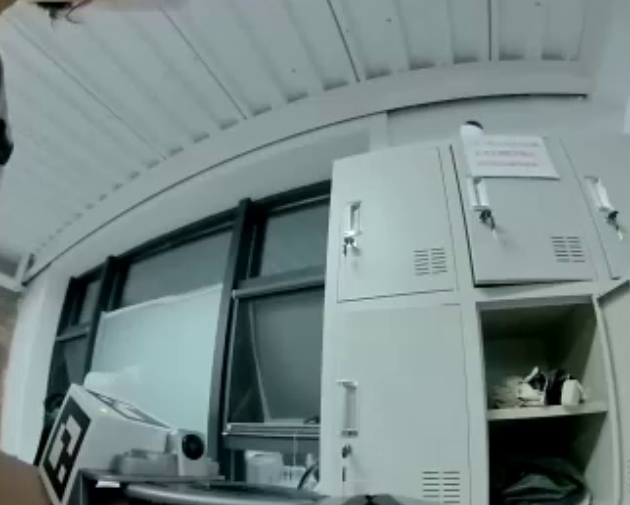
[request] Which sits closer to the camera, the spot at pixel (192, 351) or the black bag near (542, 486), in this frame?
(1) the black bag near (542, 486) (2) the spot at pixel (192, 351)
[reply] (1) the black bag near (542, 486)
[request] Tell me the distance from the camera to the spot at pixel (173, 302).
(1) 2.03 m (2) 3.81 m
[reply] (1) 2.03 m
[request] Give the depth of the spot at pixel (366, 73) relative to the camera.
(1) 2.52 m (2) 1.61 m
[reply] (2) 1.61 m
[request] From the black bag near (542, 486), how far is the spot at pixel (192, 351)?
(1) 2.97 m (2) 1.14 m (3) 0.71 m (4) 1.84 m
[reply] (4) 1.84 m
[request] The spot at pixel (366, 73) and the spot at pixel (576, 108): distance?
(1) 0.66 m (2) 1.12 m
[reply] (2) 1.12 m
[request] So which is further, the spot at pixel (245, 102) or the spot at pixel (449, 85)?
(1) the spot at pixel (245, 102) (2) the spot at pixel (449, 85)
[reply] (1) the spot at pixel (245, 102)
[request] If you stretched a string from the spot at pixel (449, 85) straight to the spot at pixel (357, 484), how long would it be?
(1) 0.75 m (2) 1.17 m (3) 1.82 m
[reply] (3) 1.82 m
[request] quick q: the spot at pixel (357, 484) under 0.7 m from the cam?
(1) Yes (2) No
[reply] (1) Yes
